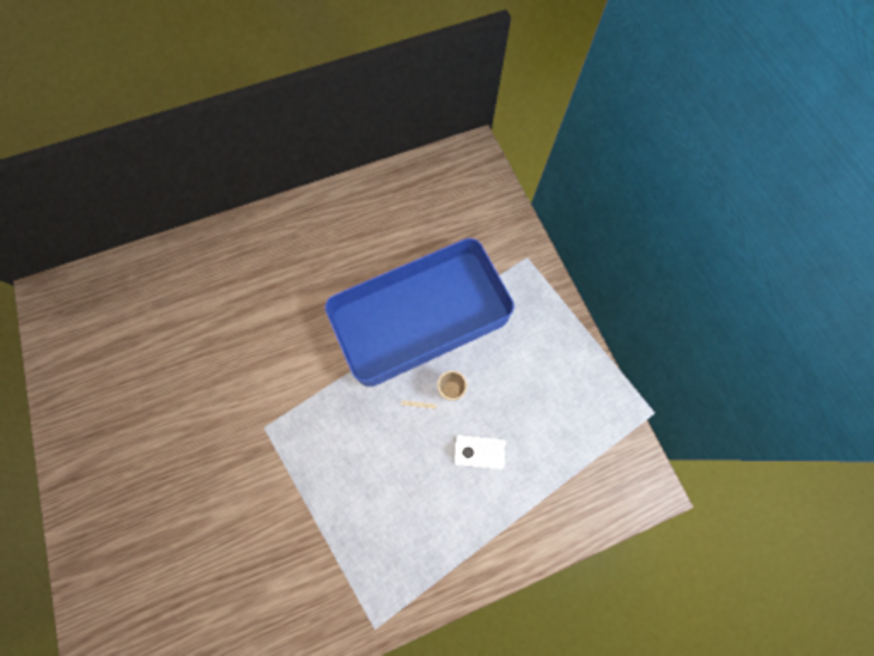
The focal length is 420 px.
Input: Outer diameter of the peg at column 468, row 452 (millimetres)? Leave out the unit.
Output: 22
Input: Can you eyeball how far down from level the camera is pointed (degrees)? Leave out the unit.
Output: 73
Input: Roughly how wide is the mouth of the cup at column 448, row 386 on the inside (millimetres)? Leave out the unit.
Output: 42
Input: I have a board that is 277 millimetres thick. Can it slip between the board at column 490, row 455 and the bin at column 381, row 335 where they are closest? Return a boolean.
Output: False
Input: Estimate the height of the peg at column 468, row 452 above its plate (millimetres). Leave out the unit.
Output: 22
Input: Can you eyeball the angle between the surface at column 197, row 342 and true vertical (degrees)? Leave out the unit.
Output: 90
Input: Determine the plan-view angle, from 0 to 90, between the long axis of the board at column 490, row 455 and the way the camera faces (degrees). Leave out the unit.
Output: 86
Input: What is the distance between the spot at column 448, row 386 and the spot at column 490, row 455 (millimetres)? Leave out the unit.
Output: 135
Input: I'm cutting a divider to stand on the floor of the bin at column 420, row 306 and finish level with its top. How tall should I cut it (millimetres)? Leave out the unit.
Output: 57
